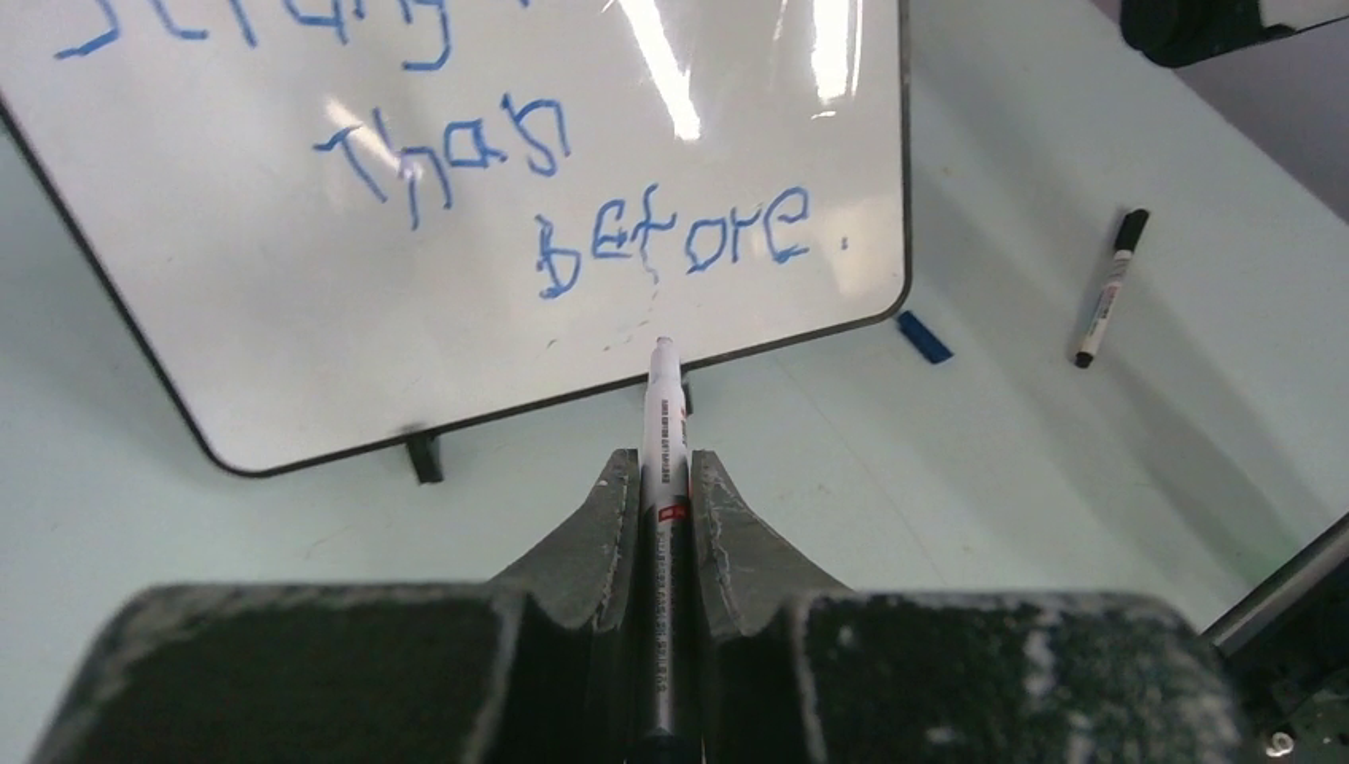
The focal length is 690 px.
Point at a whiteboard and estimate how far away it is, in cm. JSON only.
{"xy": [409, 199], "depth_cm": 35.6}
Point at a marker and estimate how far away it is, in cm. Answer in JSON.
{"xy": [1131, 229], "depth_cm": 49.2}
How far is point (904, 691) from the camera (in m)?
0.03
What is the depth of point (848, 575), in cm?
40.1
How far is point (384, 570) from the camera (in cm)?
39.6
